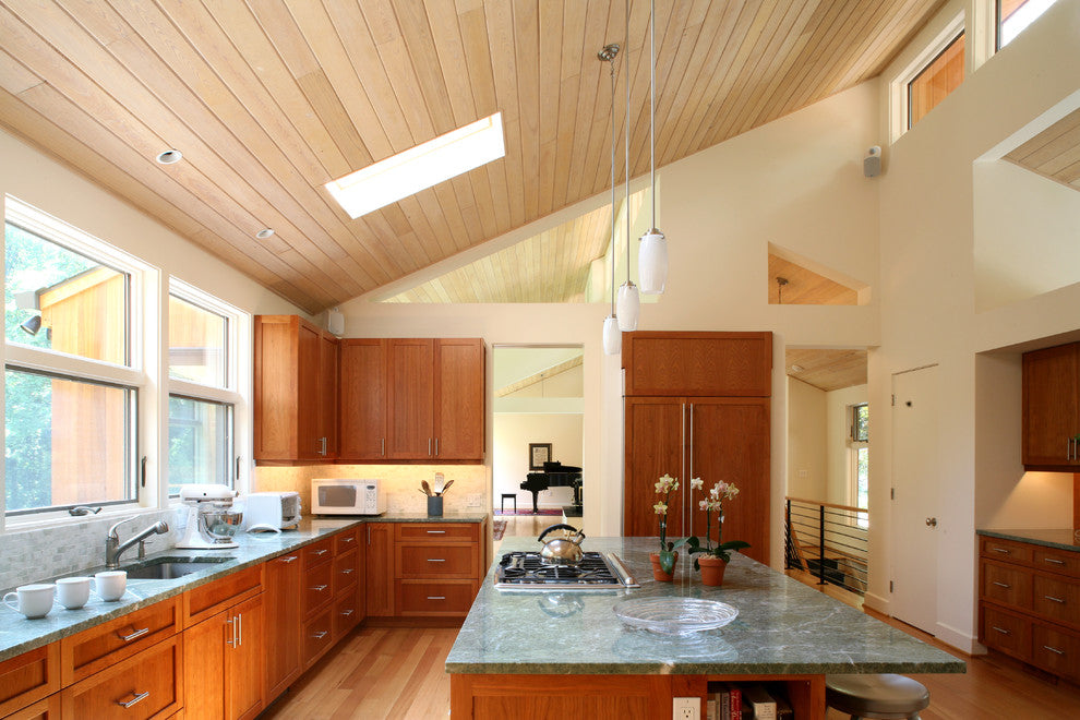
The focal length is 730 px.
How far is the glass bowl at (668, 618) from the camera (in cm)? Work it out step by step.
Opposite edges: (615, 614), (738, 614)
Physical size ~ 38.0 cm
Size in pixels = 738 - 615 = 123 px
Distance from the camera = focal length * physical size / size in pixels = 730 * 38.0 / 123 = 225.5 cm
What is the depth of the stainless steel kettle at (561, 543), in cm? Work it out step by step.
Opposite edges: (537, 538), (584, 538)
Physical size ~ 20.6 cm
Size in pixels = 584 - 537 = 47 px
Distance from the camera = focal length * physical size / size in pixels = 730 * 20.6 / 47 = 320.0 cm
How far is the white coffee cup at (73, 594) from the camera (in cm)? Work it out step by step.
Opposite edges: (57, 592), (90, 592)
Physical size ~ 10.5 cm
Size in pixels = 90 - 57 = 33 px
Distance from the camera = focal length * physical size / size in pixels = 730 * 10.5 / 33 = 232.3 cm
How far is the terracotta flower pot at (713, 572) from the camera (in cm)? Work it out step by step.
Opposite edges: (712, 555), (712, 586)
Physical size ~ 12.1 cm
Size in pixels = 586 - 555 = 31 px
Distance from the camera = focal length * physical size / size in pixels = 730 * 12.1 / 31 = 284.9 cm
